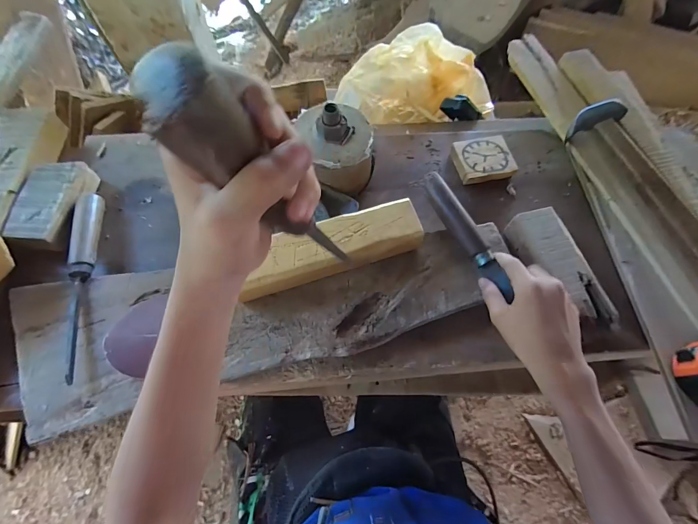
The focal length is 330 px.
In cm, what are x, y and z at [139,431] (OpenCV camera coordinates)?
(-13.4, 10.9, 21.1)

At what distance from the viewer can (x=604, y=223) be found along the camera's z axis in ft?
1.39

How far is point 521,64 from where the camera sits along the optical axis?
539 mm

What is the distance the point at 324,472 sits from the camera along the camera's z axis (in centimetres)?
36.5

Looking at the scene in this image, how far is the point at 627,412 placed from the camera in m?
0.99

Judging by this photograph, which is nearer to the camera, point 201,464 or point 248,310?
point 201,464

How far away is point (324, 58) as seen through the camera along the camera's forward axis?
1842 mm

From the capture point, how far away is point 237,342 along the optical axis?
346 mm

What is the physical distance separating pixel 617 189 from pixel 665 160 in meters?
0.08

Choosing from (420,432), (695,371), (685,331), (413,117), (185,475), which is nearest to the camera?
(185,475)

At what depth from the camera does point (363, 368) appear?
364 mm

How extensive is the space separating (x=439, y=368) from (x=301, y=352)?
0.15 metres

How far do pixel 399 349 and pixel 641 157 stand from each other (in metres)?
0.40

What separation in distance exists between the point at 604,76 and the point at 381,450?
609 mm

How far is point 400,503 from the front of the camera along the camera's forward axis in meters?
0.35

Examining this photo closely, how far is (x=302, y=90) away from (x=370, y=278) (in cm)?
42.9

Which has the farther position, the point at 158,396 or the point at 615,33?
the point at 615,33

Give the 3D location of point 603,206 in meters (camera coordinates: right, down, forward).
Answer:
(0.333, -0.072, 0.431)

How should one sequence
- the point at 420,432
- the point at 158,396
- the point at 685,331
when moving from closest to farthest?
1. the point at 158,396
2. the point at 685,331
3. the point at 420,432

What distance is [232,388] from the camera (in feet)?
1.17

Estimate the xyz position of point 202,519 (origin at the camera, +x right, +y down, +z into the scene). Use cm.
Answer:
(-41.0, 72.1, 92.1)

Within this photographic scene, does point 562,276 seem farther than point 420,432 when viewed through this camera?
No

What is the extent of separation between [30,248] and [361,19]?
2.02m
